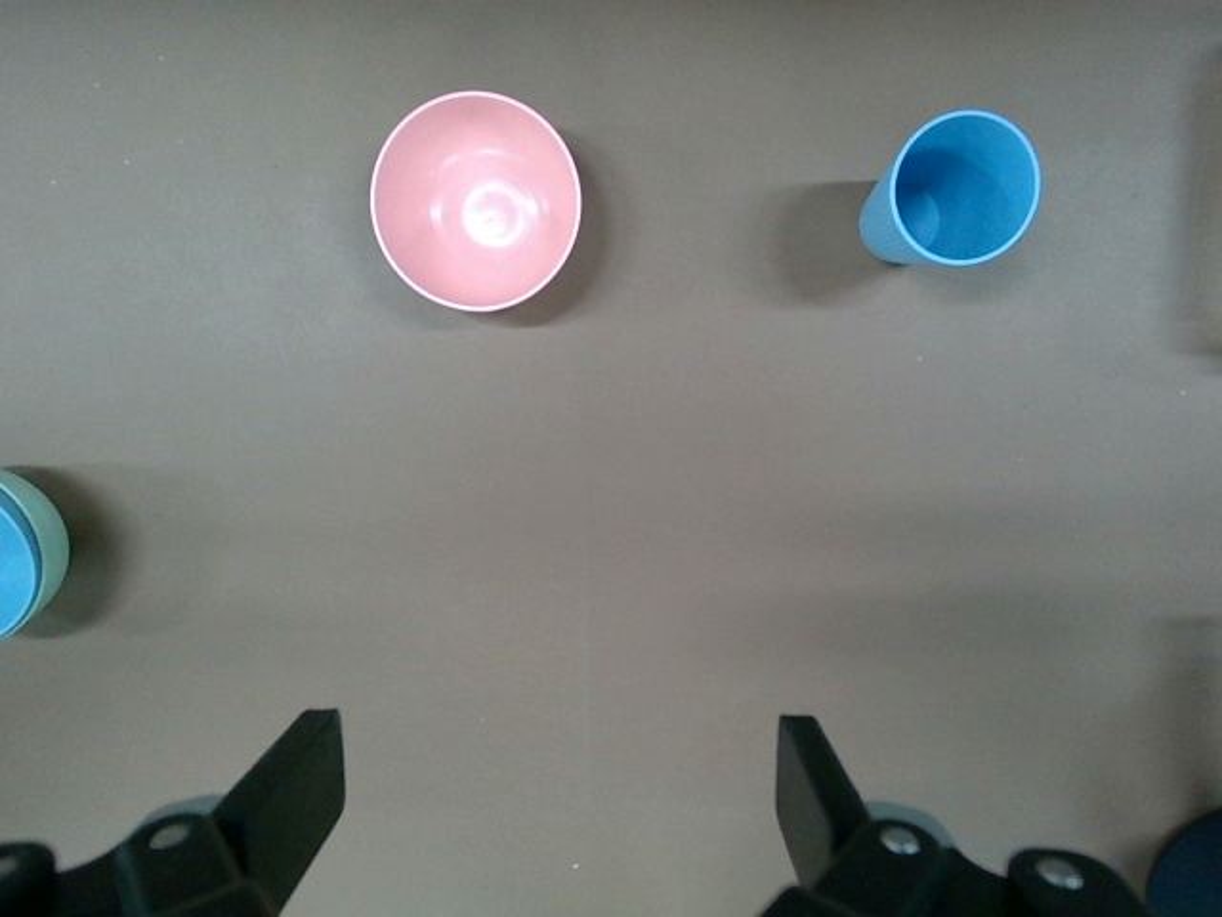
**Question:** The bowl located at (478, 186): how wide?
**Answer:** Best guess: 135 millimetres.

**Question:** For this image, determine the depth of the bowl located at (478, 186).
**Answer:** That's 505 millimetres.

